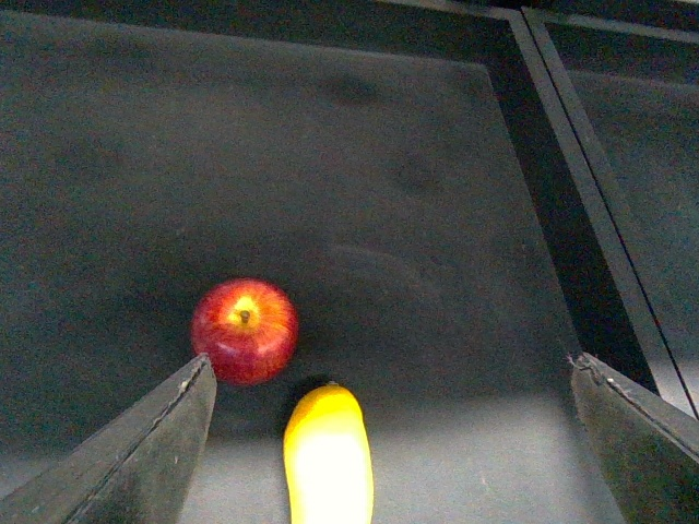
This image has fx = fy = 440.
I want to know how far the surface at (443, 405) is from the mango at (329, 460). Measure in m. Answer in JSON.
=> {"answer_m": 0.126}
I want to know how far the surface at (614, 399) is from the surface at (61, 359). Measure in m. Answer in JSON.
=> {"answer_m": 0.374}
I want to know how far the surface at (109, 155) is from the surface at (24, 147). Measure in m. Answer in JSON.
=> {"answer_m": 0.078}
